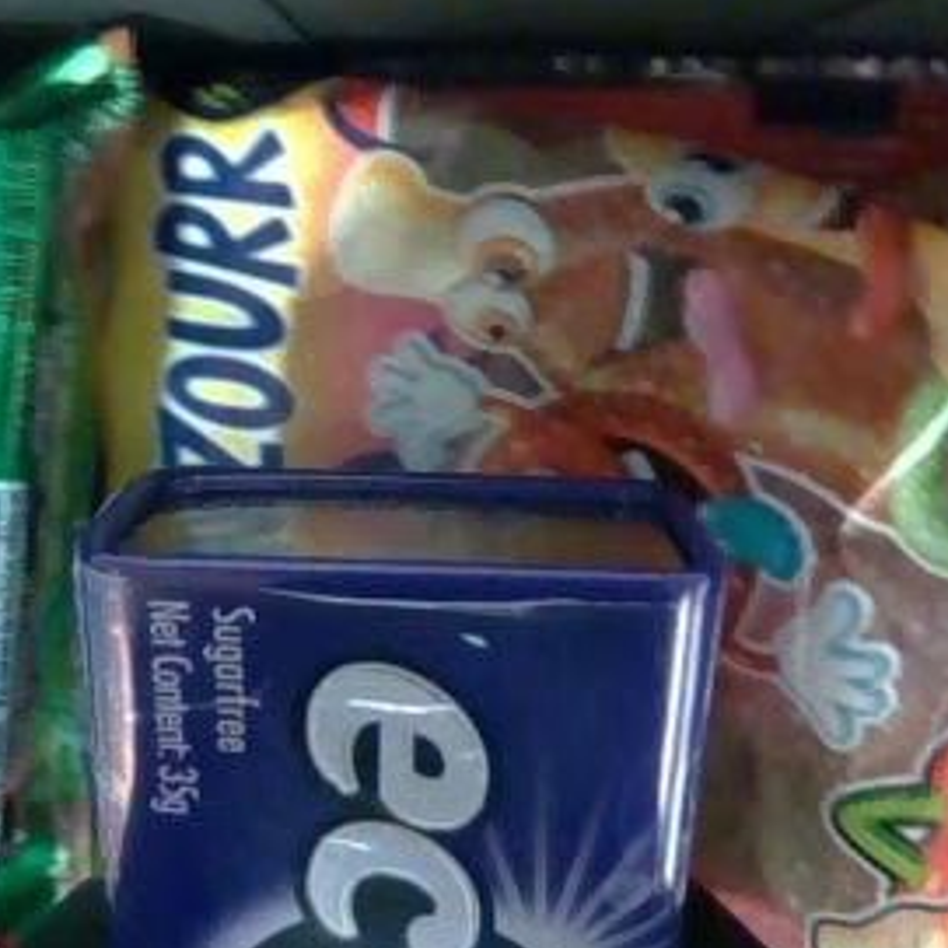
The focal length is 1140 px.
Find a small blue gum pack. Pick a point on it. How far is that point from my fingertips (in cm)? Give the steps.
Where the fingertips would meet: at (370, 939), depth ≈ 9.5 cm
Small blue gum pack: at (397, 655), depth ≈ 6.8 cm
Ahead = object depth - fingertip depth = 6.8 - 9.5 = -2.7 cm
Right of the fingertips ≈ 0.2 cm
Down from the fingertips ≈ -2.7 cm
Total distance = sqrt(ahead^2 + right^2 + down^2) = sqrt((-2.7)^2 + 0.2^2 + (-2.7)^2) = 3.8 cm
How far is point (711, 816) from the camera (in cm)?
9.4
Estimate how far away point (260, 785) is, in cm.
7.0
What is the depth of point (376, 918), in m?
0.072
